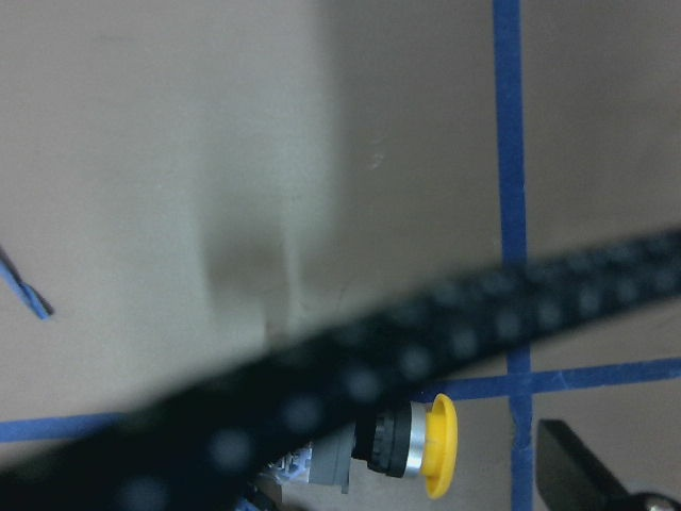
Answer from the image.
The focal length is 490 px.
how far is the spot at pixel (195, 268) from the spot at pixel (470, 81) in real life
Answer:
0.130 m
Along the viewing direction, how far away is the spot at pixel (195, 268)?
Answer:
0.201 m
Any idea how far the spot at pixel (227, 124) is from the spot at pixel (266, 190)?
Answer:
0.029 m
